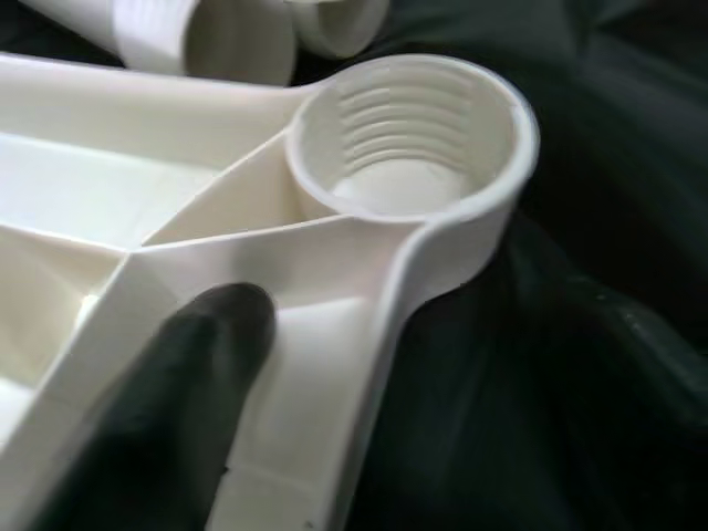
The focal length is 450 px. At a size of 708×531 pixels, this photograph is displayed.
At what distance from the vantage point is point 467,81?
0.360 feet

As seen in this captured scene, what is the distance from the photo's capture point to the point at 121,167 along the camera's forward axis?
0.142 m

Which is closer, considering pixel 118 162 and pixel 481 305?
pixel 481 305

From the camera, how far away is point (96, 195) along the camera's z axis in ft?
0.450

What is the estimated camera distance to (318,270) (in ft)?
0.318

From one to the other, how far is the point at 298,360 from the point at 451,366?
34 millimetres

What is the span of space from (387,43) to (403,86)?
41 mm

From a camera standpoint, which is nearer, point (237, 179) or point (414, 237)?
point (414, 237)

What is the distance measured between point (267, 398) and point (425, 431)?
3.4cm

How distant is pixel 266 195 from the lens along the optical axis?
11.4cm

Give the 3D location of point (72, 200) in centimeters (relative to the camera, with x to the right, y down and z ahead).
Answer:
(-8.8, -1.9, 13.7)

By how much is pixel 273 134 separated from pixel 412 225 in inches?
2.12

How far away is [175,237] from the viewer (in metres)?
0.109

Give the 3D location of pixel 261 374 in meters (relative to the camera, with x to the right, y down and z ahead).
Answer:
(-0.021, 0.023, 0.094)

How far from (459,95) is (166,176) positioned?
89 mm

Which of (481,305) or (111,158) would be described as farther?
(111,158)

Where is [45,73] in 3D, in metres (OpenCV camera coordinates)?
(-0.100, -0.060, 0.142)

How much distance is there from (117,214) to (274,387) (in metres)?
0.078

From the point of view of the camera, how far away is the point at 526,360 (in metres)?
0.095

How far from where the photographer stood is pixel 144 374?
6.1 centimetres

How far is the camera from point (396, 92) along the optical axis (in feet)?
0.373
